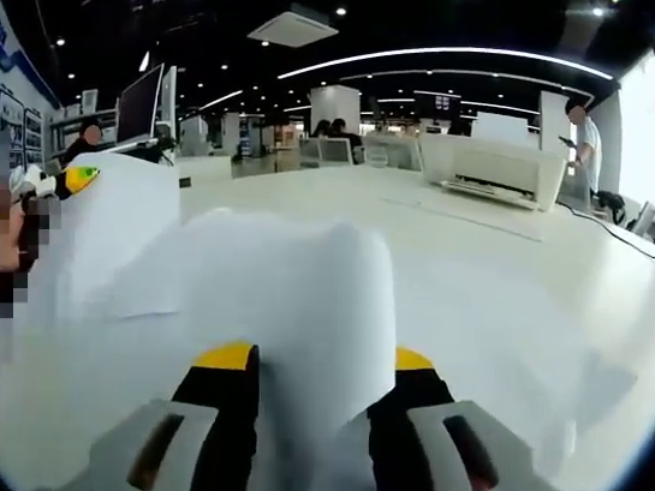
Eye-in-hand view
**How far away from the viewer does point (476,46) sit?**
2.3 m.

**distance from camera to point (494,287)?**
0.2 m.

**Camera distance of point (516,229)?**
0.3 m.

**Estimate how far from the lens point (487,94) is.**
4.2 m.

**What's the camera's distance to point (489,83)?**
3.7 m.

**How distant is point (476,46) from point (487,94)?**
2.4 m.

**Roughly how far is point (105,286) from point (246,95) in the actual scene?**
5.6 m.

